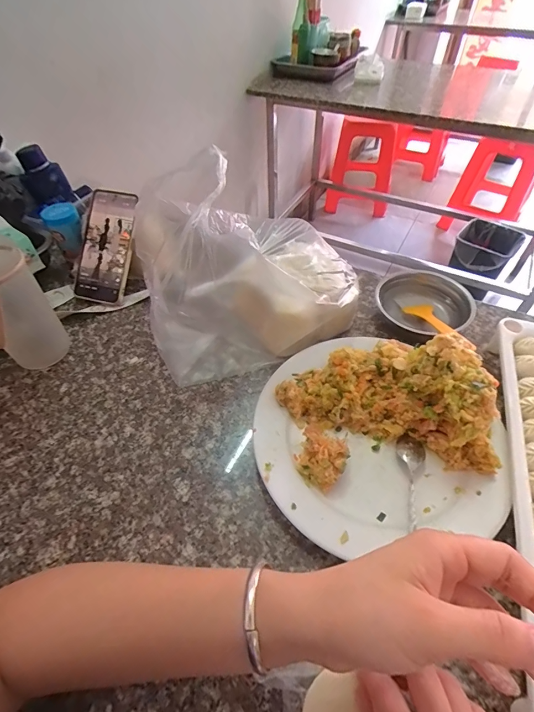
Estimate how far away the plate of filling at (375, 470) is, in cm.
35.6
